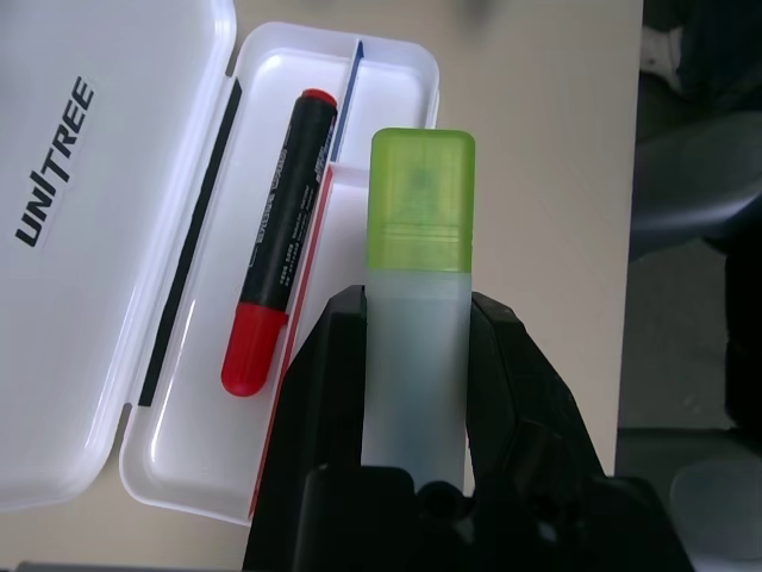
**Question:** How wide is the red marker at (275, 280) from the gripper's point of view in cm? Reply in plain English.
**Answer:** The span of the red marker at (275, 280) from edge to edge is 1.6cm.

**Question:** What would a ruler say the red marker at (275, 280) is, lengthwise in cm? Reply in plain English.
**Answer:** The true length of the red marker at (275, 280), not its pixel size, is 12.2cm.

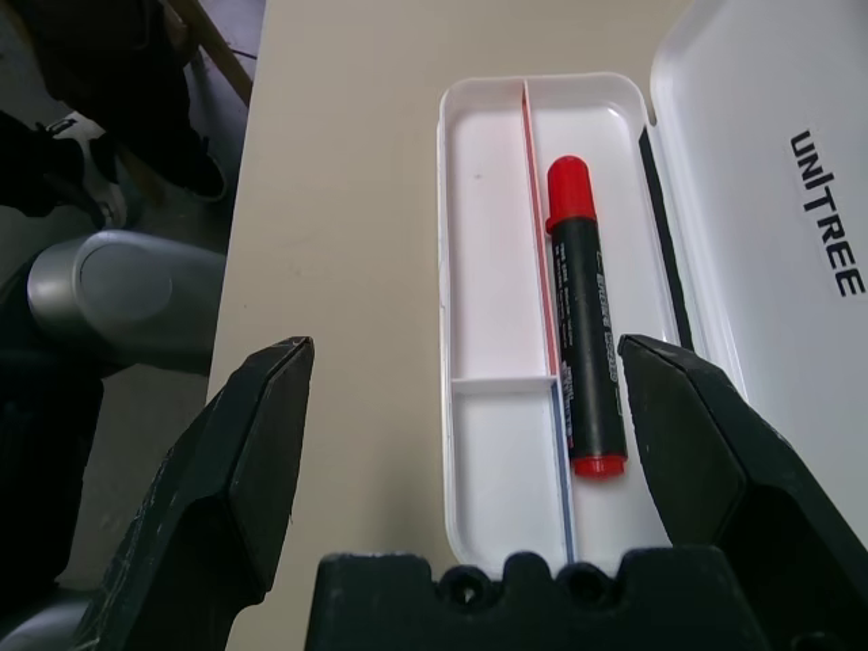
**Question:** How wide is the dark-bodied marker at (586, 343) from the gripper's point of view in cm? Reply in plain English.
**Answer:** The span of the dark-bodied marker at (586, 343) from edge to edge is 1.7cm.

